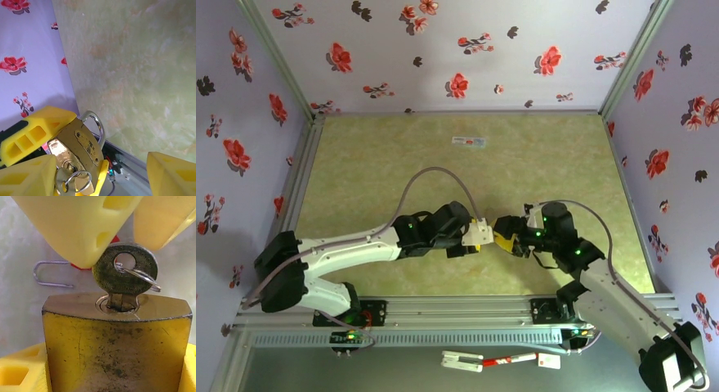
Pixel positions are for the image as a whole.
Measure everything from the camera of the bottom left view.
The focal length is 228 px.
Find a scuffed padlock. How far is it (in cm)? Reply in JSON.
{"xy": [117, 349], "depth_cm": 6.6}
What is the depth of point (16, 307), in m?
0.278
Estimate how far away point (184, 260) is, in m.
0.226
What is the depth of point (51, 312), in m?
0.070
